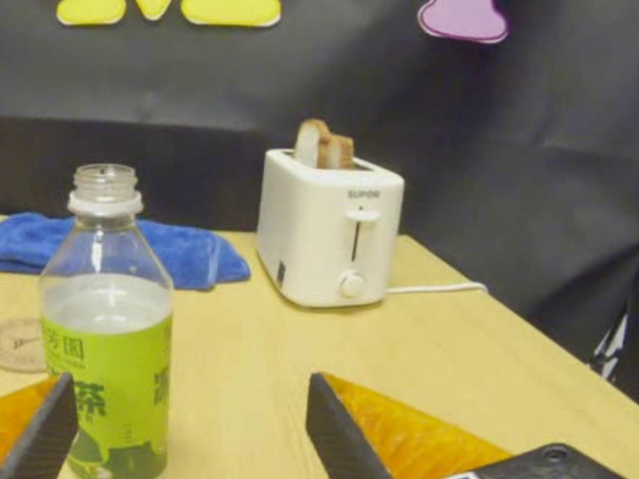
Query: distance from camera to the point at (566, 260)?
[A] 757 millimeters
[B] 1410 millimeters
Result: [A]
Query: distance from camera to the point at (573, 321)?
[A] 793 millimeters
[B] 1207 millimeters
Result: [A]
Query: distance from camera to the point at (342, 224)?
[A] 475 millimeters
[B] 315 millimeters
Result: [A]
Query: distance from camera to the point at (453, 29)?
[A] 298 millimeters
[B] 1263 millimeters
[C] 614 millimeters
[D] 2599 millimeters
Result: [C]
